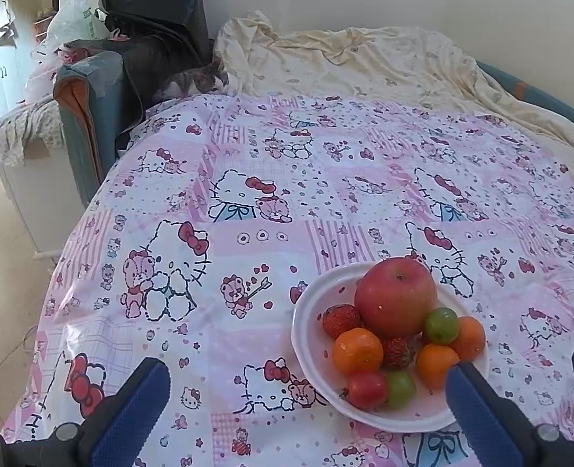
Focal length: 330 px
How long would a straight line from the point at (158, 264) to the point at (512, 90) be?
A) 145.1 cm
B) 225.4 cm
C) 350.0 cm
A)
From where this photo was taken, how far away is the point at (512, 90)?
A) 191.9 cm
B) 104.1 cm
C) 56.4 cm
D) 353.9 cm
B)
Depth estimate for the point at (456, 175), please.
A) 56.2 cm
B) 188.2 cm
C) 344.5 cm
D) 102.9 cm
A)
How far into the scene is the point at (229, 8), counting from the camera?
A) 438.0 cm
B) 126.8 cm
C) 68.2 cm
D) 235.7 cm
B)
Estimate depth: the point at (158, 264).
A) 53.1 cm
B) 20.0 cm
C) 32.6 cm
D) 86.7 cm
C)
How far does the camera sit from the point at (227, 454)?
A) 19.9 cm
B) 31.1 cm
A)
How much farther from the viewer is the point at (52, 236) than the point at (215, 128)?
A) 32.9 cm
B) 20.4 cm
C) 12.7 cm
B)
